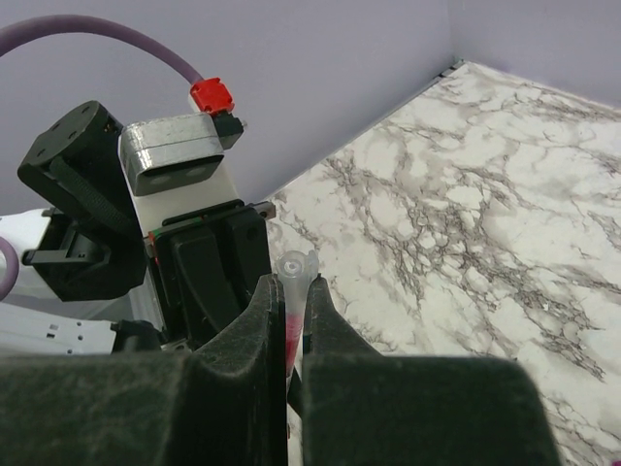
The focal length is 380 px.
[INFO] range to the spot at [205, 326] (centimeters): 22.1
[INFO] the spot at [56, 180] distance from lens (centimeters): 22.4
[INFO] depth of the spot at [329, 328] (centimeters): 9.1
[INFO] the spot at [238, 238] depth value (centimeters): 20.9
